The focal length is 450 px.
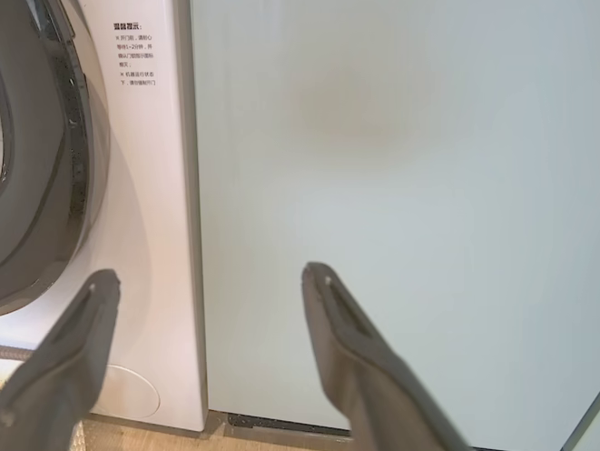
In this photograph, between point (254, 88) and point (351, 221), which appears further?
point (351, 221)

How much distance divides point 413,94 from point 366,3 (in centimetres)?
7.7

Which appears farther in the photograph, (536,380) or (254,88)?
(536,380)

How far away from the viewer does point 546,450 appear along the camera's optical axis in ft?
2.086

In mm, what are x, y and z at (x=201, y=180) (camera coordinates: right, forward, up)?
(-85, 372, 38)

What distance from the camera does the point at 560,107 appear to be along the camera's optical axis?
379 millimetres

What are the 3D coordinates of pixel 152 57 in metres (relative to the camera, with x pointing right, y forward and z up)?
(-0.108, 0.316, 0.124)

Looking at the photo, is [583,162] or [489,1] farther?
[583,162]

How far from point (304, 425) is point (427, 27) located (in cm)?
46.9

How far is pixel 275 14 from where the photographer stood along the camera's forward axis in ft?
1.025

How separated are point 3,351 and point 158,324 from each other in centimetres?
19.9

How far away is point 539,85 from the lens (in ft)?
1.204

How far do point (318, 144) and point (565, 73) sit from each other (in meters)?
0.185

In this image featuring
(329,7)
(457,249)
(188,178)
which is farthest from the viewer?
(457,249)

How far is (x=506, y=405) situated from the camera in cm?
57.7

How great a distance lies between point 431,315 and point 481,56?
9.91 inches

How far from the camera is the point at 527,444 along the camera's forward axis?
62.6cm

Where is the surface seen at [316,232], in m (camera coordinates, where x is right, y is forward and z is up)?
(0.012, 0.414, -0.007)

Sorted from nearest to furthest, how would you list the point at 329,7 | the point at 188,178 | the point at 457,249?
1. the point at 329,7
2. the point at 188,178
3. the point at 457,249

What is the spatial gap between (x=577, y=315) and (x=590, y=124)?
0.210m

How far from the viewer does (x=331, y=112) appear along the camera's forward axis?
0.356 m

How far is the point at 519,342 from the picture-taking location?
20.38 inches

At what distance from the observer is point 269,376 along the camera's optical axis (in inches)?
20.35
